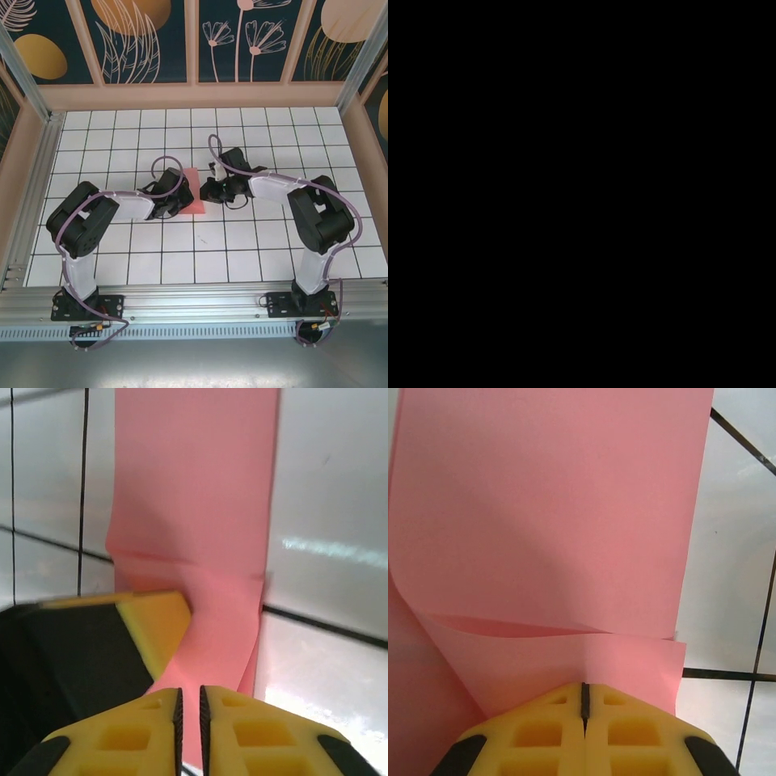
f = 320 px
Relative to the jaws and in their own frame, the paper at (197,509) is 3mm to the right, 38mm up and 78mm forward.
